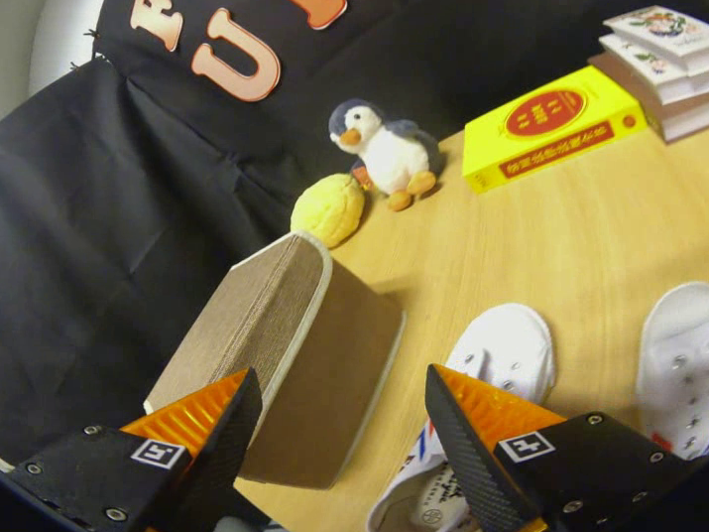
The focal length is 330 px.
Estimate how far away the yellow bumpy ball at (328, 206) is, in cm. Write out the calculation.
True size ~ 13.0 cm
Opposite edges: (301, 193), (361, 222)
Apparent size = sqrt((361 - 301)**2 + (222 - 193)**2) = 67 px
Distance = focal length * true size / apparent size = 330 * 13.0 / 67 = 64.0 cm
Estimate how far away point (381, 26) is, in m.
0.544
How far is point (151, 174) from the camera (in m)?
0.981
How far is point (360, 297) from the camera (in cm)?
31.7
